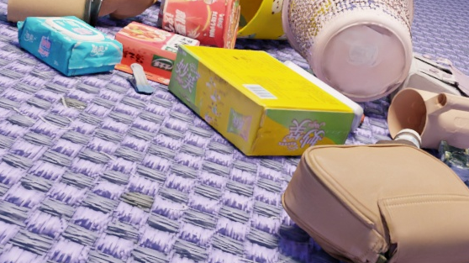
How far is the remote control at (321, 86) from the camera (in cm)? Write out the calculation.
Opposite edges: (285, 61), (354, 131)
Real size across the line of sight ~ 14.2 cm
Apparent size = sqrt((354 - 285)**2 + (131 - 61)**2) = 98 px
Focal length ~ 770 px
Depth = focal length * real size / apparent size = 770 * 14.2 / 98 = 111.6 cm
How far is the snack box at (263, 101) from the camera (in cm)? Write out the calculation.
Opposite edges: (176, 54), (343, 143)
Real size across the line of sight ~ 25.2 cm
Apparent size = sqrt((343 - 176)**2 + (143 - 54)**2) = 189 px
Depth = focal length * real size / apparent size = 770 * 25.2 / 189 = 102.7 cm
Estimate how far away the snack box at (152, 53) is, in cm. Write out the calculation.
Opposite edges: (128, 24), (200, 45)
Real size across the line of sight ~ 11.1 cm
Apparent size = sqrt((200 - 128)**2 + (45 - 24)**2) = 75 px
Depth = focal length * real size / apparent size = 770 * 11.1 / 75 = 114.0 cm
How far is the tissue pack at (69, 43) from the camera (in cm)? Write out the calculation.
Opposite edges: (25, 18), (112, 70)
Real size across the line of sight ~ 14.1 cm
Apparent size = sqrt((112 - 25)**2 + (70 - 18)**2) = 101 px
Depth = focal length * real size / apparent size = 770 * 14.1 / 101 = 107.5 cm
